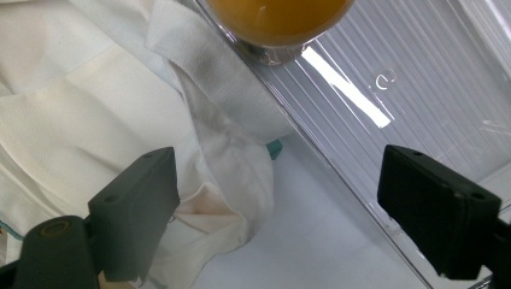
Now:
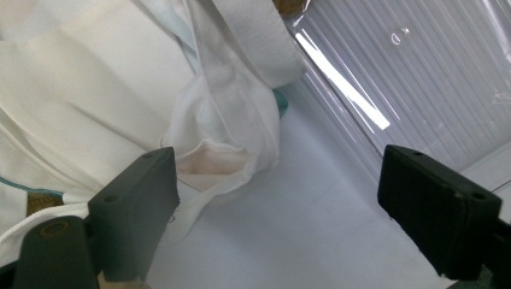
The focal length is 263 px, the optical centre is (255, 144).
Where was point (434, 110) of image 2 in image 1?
[421, 145]
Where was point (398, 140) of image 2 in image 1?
hidden
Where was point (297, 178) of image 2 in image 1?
[293, 210]
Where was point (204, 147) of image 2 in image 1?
[204, 189]
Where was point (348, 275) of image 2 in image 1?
out of view
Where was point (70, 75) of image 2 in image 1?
[76, 121]
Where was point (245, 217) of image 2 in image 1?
[246, 245]
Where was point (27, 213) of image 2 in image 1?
hidden
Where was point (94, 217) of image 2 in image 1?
on the gripper
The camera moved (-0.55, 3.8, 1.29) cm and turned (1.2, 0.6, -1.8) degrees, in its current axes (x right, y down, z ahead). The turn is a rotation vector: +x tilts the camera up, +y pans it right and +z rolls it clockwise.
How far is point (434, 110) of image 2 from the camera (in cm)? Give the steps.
Match in image 1: (421, 145)
Lens distortion: small
With the camera's turn undone = (421, 145) rotated by (-1.2, -0.6, 1.8) degrees = (417, 156)
Parallax in y = 156 − 110 = 46 px
Pixels from centre = 156 − 144 = 12 px
Depth = (focal length × move down − pixels from centre × move ahead) / parallax = (263 × 3.8 − 12 × 1.29) / 46 = (999.4 − 15.48) / 46 = 983.92 / 46 = 21.4 cm
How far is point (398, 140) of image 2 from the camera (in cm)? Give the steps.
Match in image 1: hidden, so can't triangulate
Depth ≈ 22.1 cm
